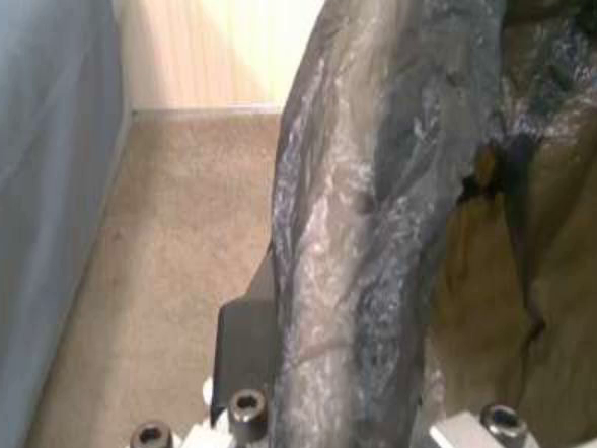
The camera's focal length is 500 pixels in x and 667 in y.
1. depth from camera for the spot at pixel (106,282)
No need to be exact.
~0.66 metres.
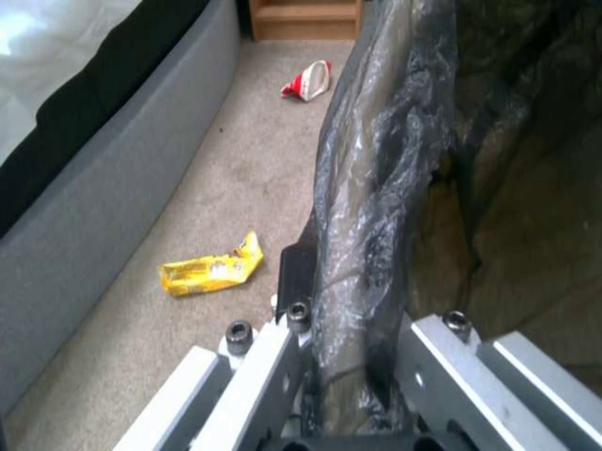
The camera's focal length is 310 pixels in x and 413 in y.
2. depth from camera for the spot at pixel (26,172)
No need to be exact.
~0.43 metres.
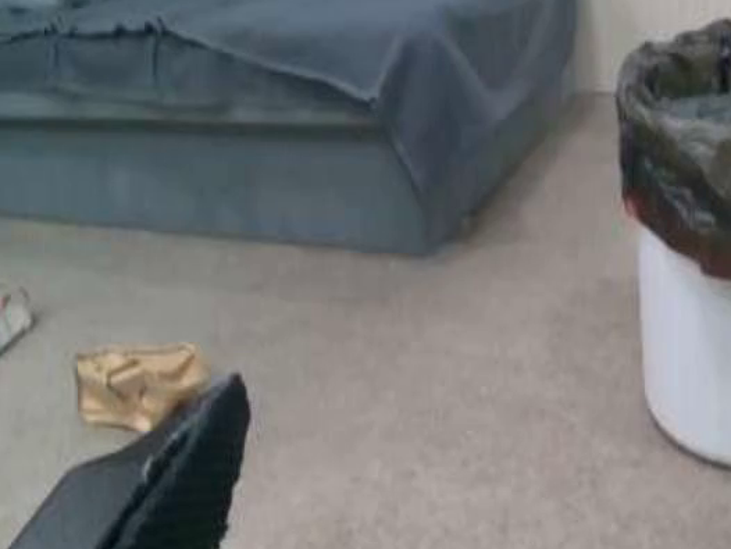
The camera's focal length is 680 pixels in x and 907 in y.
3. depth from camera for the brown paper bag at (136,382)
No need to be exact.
~0.89 metres.
